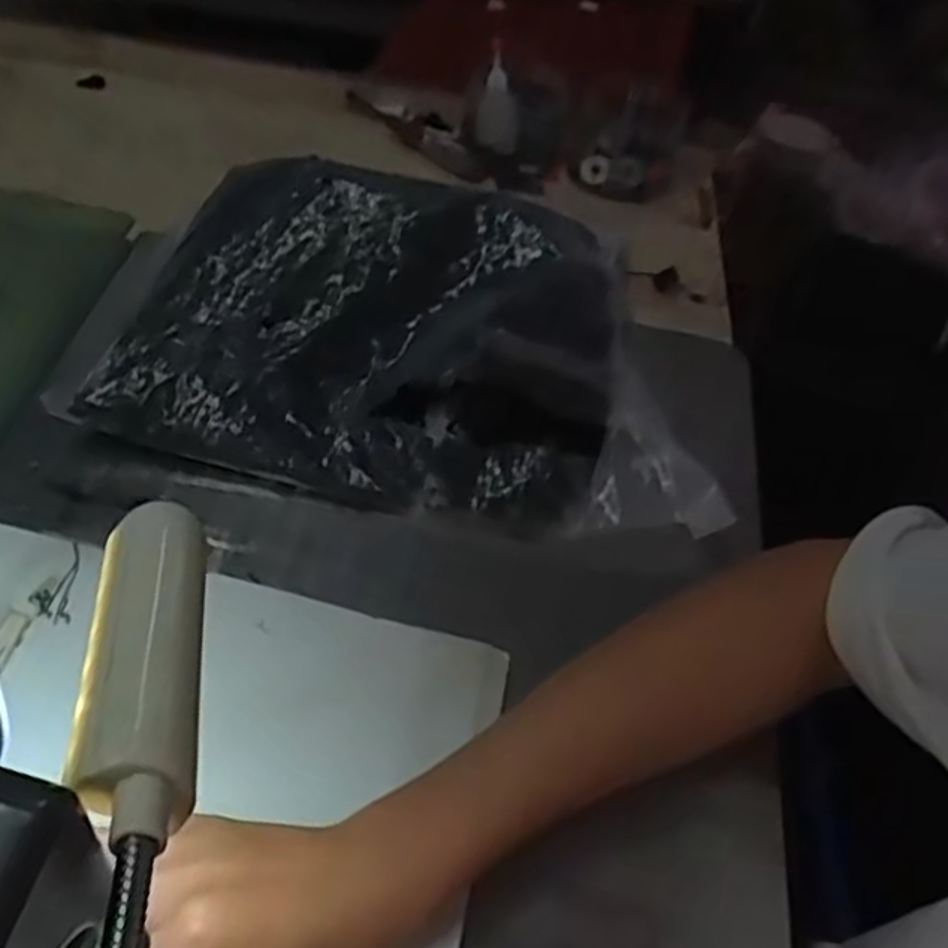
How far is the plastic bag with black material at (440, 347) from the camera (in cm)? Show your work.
Opposite edges: (74, 390), (735, 514)
Physical size ≈ 40.3 cm
Size in the image = √((735 - 74)² + (514 - 390)²) = 673 px
Focal length ≈ 890 px
Distance = focal length · physical size / size in the image = 890 · 40.3 / 673 = 53.3 cm
